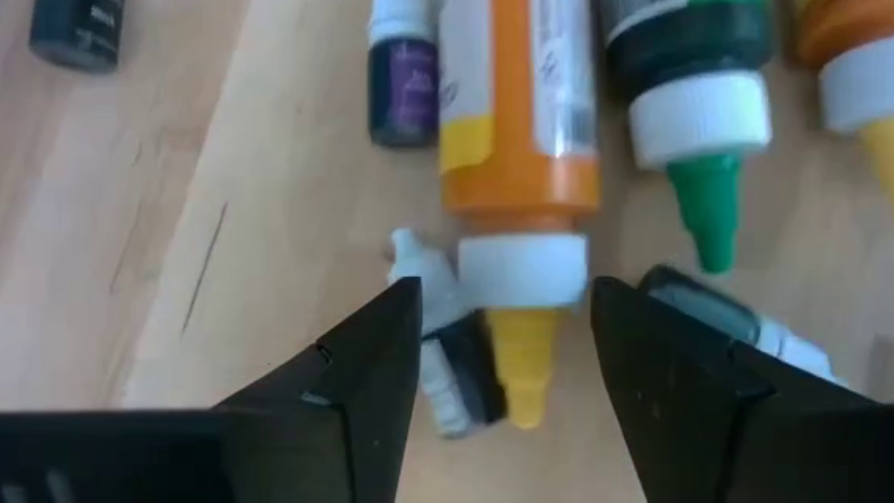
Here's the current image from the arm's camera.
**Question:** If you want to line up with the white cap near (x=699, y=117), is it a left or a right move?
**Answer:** Right

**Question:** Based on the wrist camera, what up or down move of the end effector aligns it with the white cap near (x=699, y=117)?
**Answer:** 3.9 cm up

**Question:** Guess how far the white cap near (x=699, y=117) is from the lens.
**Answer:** 10.5 cm

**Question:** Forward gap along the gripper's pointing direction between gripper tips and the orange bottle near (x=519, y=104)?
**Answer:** 0.9 cm

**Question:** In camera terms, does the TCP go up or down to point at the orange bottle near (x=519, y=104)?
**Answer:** Up

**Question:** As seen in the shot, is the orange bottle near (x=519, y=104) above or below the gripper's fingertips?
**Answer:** Above

